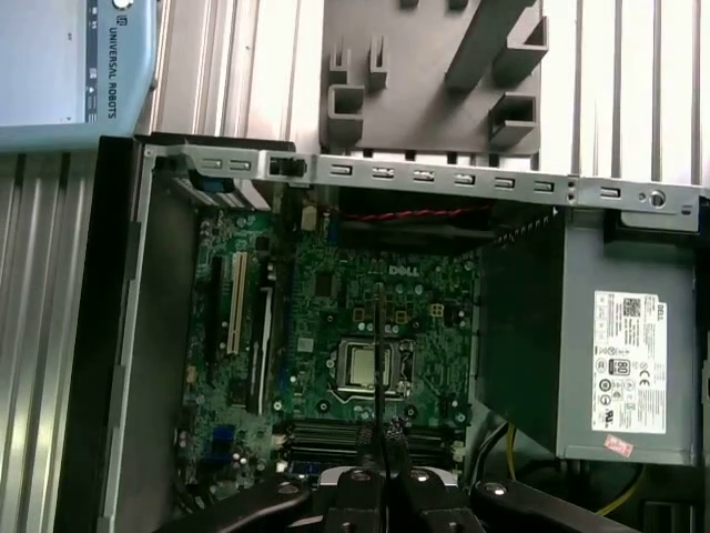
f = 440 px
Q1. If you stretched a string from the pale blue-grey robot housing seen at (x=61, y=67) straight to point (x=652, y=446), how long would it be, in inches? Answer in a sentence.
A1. The distance of the pale blue-grey robot housing seen at (x=61, y=67) from point (x=652, y=446) is about 20.3 in.

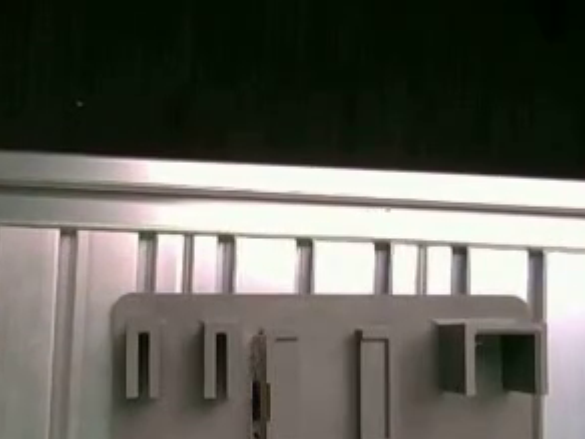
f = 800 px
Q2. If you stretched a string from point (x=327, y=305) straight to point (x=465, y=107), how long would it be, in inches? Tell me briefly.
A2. The distance of point (x=327, y=305) from point (x=465, y=107) is about 35.8 in.

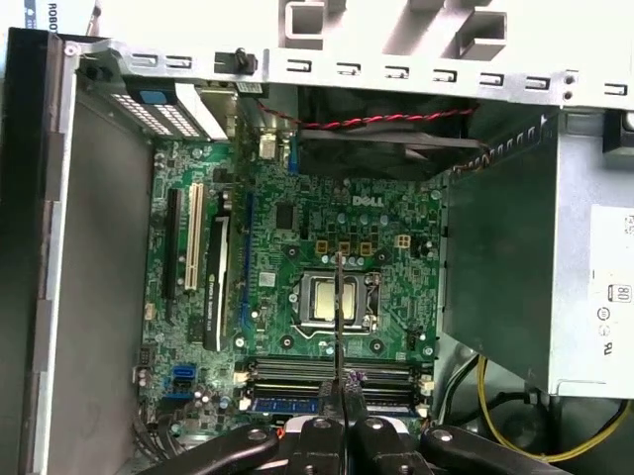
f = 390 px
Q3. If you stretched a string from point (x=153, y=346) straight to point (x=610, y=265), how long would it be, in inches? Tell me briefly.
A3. The distance of point (x=153, y=346) from point (x=610, y=265) is about 12.3 in.

